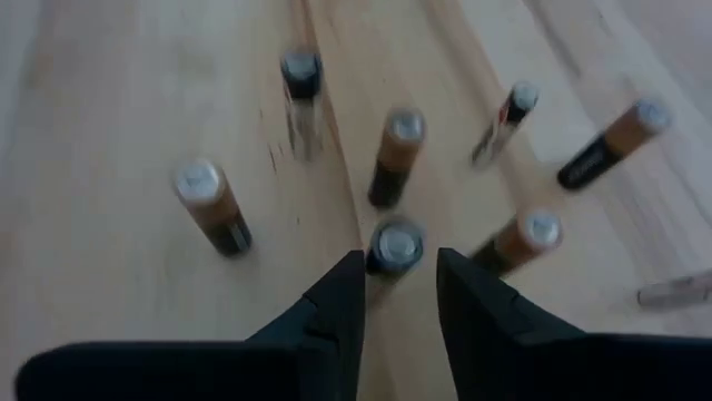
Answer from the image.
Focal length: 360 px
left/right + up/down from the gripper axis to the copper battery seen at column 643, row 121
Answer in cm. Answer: right 8.9 centimetres and up 3.8 centimetres
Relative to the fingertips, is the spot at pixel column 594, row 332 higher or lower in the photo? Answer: lower
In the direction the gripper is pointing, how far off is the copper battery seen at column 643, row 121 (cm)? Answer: about 3.2 centimetres
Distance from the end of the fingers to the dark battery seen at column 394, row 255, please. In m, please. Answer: about 0.018 metres
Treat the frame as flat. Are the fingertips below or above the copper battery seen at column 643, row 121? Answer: below
